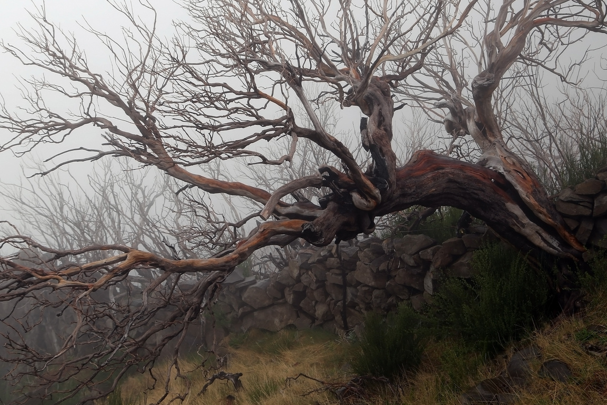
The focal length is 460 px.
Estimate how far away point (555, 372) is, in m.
4.16
